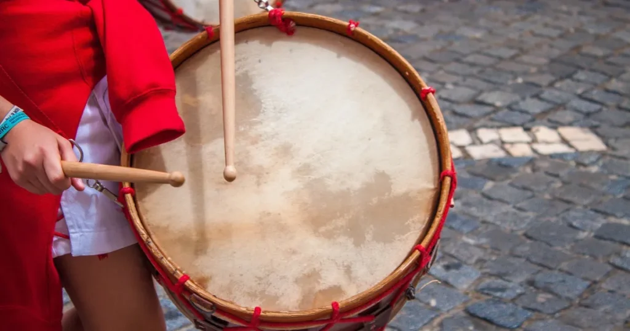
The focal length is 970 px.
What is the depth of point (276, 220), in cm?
127.3
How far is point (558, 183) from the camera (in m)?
2.281
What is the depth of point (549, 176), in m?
2.313
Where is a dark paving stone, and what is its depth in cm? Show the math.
Position in the image: (499, 312)
Edge pixels: (466, 307), (528, 317)
Size in the image = √((528 − 466)² + (317 − 307)²) = 63 px
Real size ≈ 12.1 cm
Distance from the camera = focal length × real size ÷ size in the image = 970 × 12.1 ÷ 63 = 186.3 cm
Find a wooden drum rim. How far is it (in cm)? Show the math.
Position in the image: (428, 228)
Edge pixels: (219, 314), (388, 47)
Size in the image = √((388 − 219)² + (314 − 47)²) = 316 px
Real size ≈ 41.9 cm
Distance from the camera = focal length × real size ÷ size in the image = 970 × 41.9 ÷ 316 = 128.6 cm
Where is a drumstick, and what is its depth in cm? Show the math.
Position in the image: (120, 173)
Edge pixels: (61, 167), (183, 179)
Size in the image = √((183 − 61)² + (179 − 167)²) = 123 px
Real size ≈ 13.6 cm
Distance from the camera = focal length × real size ÷ size in the image = 970 × 13.6 ÷ 123 = 107.3 cm
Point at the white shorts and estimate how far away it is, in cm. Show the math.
Position in the image: (91, 204)
Edge pixels: (87, 255), (104, 78)
Size in the image = √((104 − 87)² + (255 − 78)²) = 178 px
Real size ≈ 22.3 cm
Distance from the camera = focal length × real size ÷ size in the image = 970 × 22.3 ÷ 178 = 121.5 cm
